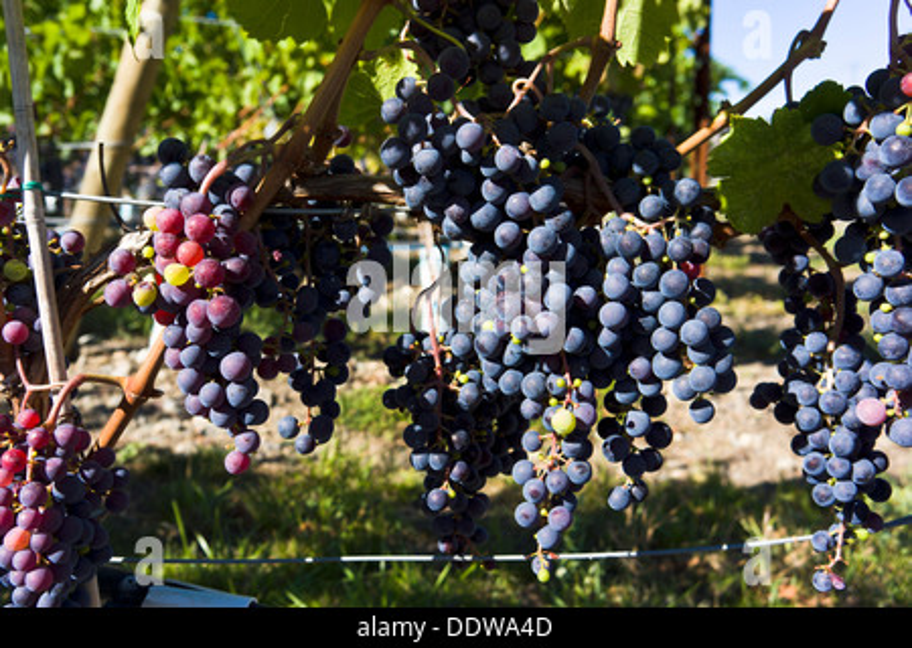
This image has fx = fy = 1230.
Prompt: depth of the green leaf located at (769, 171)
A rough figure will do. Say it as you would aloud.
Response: Eight hundred seven millimetres

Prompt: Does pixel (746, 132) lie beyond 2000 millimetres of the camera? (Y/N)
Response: N

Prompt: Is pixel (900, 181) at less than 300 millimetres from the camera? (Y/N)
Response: N

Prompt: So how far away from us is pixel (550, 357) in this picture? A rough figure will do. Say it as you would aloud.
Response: Seven hundred ninety-four millimetres

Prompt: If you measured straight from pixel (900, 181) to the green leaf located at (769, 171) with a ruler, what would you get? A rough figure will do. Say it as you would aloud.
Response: Ninety-one millimetres

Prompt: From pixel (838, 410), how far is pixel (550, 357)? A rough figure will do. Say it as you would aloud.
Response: Two hundred five millimetres

